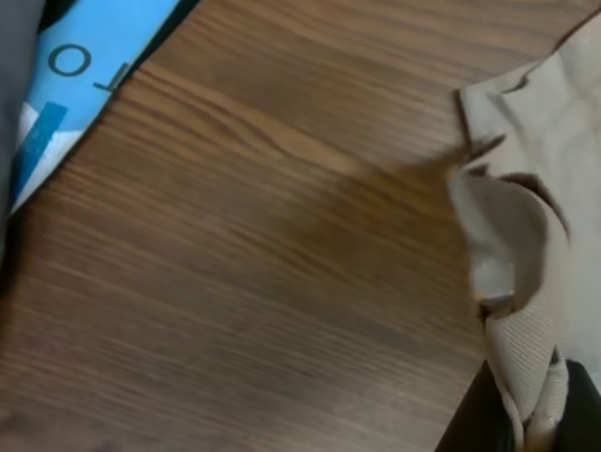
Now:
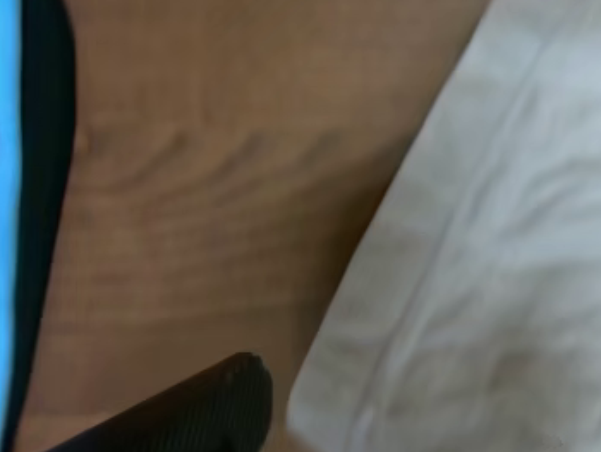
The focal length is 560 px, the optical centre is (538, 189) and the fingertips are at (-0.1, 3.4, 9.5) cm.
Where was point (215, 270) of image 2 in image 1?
[373, 23]
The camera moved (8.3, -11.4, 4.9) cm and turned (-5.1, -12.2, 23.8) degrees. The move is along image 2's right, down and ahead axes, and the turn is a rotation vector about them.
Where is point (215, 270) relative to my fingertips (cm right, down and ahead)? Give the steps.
In image 1: (373, 23)
Lens distortion: small
With the camera's turn undone = (373, 23) rotated by (5.1, 12.2, -23.8) degrees = (430, 34)
Disparity in y = 34 - 270 = -236 px
Pixels from centre = 34 - 189 = -155 px
Depth = (focal length * move down - pixels from centre * move ahead) / disparity = (560 * (-11.4) - (-155) * 4.9) / (-236) = (-6384 - (-759.5)) / (-236) = -5624.5 / (-236) = 23.8 cm
Right of the camera ~ -13.9 cm
Down from the camera ~ 3.5 cm
From the fingertips = (right, down, depth) - fingertips = (-13.9, 3.5, 23.8) - (-0.1, 3.4, 9.5) = (-13.8, 0.1, 14.3) cm
Between the fingers? no
